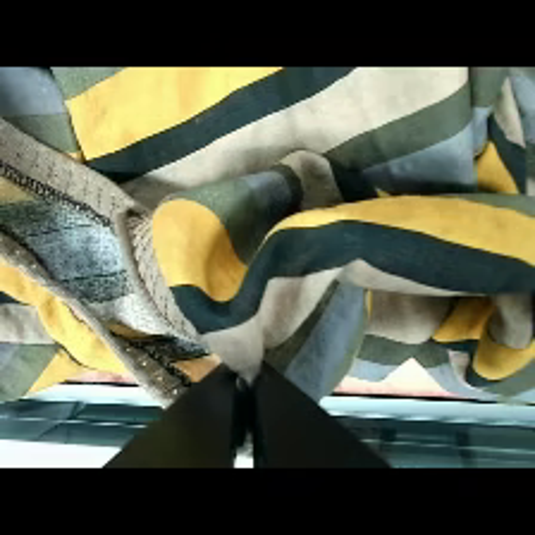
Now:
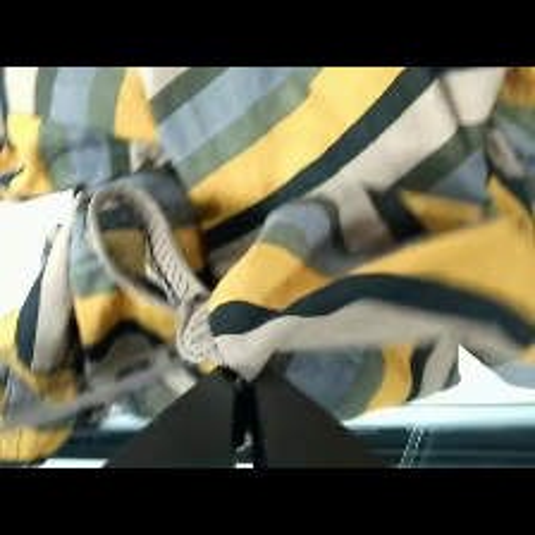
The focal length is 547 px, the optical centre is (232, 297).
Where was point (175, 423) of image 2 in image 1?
on the gripper
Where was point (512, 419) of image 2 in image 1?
[445, 413]
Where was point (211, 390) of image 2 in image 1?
on the gripper
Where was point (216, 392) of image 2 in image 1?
on the gripper
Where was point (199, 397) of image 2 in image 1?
on the gripper
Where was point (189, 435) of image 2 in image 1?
on the gripper
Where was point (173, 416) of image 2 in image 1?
on the gripper
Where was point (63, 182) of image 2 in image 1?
out of view
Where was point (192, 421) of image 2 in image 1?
on the gripper
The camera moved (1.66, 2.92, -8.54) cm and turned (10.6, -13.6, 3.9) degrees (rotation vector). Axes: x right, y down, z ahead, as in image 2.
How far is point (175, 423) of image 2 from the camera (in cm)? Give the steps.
In image 1: it moves with the camera, so can't triangulate
Estimated depth ≈ 11.5 cm
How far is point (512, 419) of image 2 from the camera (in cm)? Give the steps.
In image 1: (445, 413)
Lens distortion: small
Without the rotation = (445, 413) rotated by (-10.6, 13.6, -3.9) degrees = (647, 527)
Shift in x = 647 - 512 = 135 px
Pixels from centre = 647 - 232 = 415 px
Depth = (focal length × move right - pixels from centre × move ahead) / shift = (547 × 1.66 - 415 × (-8.54)) / 135 = (908.02 - (-3544.1)) / 135 = 4452.12 / 135 = 33.0 cm
